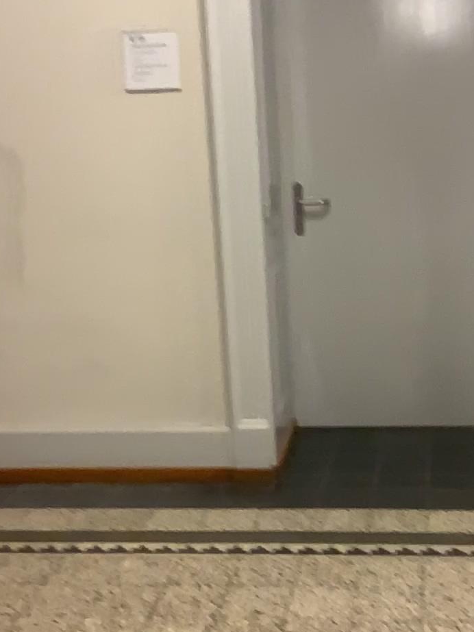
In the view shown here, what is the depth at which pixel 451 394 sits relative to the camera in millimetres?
4795

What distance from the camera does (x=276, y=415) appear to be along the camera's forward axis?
4.36 metres

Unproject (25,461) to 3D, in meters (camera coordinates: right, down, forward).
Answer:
(-0.86, 0.59, 4.50)

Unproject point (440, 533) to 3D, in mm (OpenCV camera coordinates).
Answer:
(694, 739, 3696)

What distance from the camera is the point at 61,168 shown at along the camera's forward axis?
4.23 m

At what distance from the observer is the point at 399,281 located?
4727mm

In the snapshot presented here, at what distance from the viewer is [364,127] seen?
461 cm

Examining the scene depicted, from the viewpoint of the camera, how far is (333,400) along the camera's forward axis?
4908 millimetres

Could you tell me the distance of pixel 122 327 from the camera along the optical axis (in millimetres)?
4320

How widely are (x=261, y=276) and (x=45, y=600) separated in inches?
57.3

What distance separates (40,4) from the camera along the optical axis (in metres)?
4.10

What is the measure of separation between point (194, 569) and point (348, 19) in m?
2.34

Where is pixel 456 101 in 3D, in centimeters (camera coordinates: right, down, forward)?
(92, -90, 452)

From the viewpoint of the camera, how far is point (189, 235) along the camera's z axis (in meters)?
4.19
